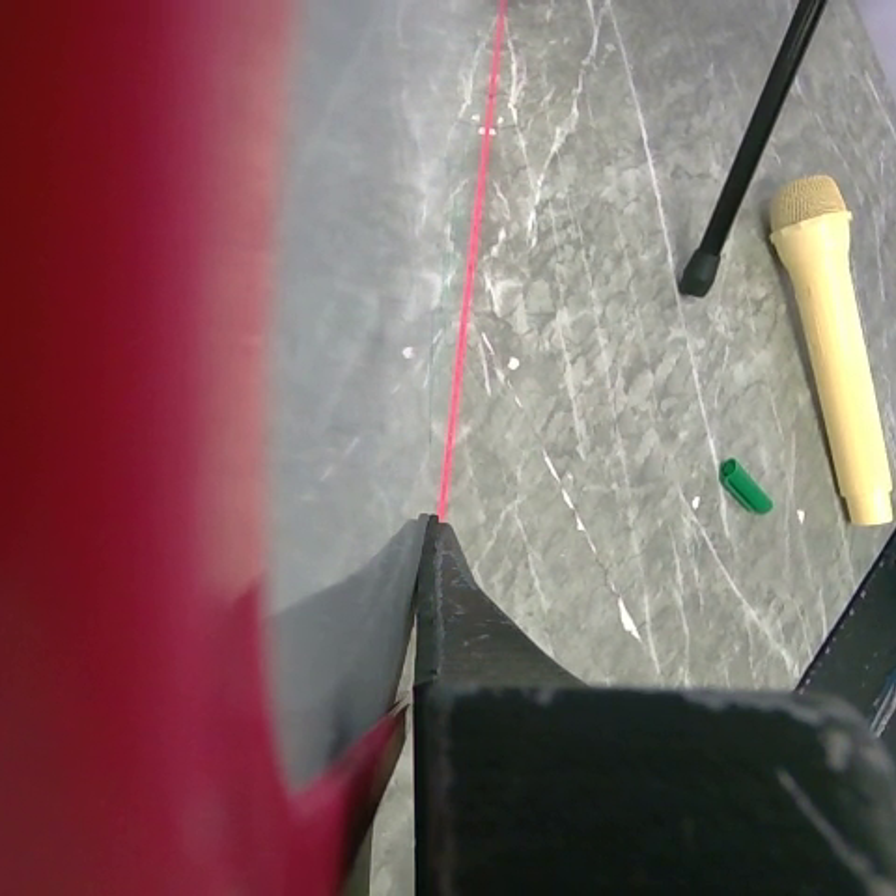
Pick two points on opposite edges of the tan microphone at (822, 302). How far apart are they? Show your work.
Actual span ≈ 23.0 cm
Endpoints: (803, 180), (857, 523)
Span in pixels = √((857 - 803)² + (523 - 180)²) = 347 px
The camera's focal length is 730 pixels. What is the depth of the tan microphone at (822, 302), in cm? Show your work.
Distance from the camera = focal length × actual span / span in pixels = 730 × 23.0 / 347 = 48.4 cm
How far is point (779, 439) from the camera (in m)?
0.47
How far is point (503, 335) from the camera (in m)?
0.35
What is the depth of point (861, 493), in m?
0.48
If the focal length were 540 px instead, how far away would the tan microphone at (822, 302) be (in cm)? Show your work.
Distance from the camera = focal length × actual span / span in pixels = 540 × 23.0 / 347 = 35.8 cm
